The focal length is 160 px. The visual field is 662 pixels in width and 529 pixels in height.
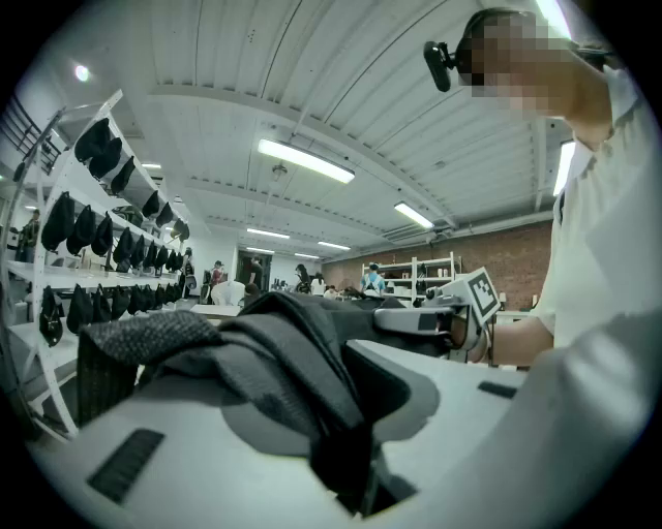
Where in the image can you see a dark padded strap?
[260,363]

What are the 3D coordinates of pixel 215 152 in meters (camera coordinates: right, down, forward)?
(-1.706, -1.665, 1.703)

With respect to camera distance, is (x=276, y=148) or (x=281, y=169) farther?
(x=281, y=169)

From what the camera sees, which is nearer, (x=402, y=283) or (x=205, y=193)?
(x=205, y=193)

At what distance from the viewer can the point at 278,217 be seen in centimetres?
401.0

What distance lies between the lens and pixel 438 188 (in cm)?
226.4

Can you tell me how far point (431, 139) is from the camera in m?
1.39

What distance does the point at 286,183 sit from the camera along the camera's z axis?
2.58 m

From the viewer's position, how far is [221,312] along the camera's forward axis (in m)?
1.84

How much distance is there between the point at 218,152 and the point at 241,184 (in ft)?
2.82

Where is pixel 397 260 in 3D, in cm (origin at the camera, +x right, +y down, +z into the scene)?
(202.7, -10.0, 450.0)

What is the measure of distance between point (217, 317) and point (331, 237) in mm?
3997

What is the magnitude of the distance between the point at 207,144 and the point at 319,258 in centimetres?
451.2

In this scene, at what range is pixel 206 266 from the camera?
4.36 metres

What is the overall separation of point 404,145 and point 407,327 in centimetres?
226.6

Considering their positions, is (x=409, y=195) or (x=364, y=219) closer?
(x=409, y=195)

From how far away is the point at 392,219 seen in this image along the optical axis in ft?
12.33

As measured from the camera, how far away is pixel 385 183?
2330mm
